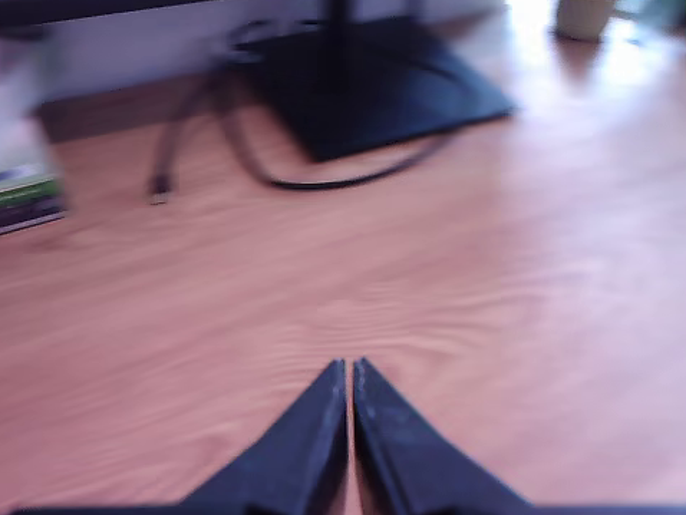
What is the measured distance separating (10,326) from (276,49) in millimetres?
326

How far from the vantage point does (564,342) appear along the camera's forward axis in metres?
0.342

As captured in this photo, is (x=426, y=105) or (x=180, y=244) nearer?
(x=180, y=244)

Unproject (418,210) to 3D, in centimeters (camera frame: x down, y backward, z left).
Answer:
(-3.0, -41.5, -4.8)

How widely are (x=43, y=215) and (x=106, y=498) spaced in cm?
19.1

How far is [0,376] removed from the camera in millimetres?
304

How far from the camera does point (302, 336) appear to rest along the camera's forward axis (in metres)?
0.333

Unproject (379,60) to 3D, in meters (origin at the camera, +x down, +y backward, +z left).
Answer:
(-0.166, -0.544, -0.031)

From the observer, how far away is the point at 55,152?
43.6 centimetres

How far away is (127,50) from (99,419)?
0.310 meters

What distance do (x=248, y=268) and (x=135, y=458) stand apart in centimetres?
12.3

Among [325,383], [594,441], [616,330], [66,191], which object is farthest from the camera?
[66,191]

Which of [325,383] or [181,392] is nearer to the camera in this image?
[325,383]

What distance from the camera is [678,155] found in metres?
0.476

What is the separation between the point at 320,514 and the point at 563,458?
22.7 centimetres

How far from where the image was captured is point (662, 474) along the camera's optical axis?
0.950 feet

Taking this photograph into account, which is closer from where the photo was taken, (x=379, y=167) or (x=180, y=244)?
(x=180, y=244)

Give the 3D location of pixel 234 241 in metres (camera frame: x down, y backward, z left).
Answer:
(-0.009, -0.382, 0.064)

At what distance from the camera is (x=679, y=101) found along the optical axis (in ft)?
1.757

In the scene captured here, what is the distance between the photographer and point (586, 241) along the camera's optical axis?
401 mm

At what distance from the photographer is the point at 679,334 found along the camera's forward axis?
13.77 inches

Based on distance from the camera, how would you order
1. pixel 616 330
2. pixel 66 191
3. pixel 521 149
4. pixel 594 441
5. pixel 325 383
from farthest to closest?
pixel 521 149, pixel 66 191, pixel 616 330, pixel 594 441, pixel 325 383

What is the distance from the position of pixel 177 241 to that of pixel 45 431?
0.431ft
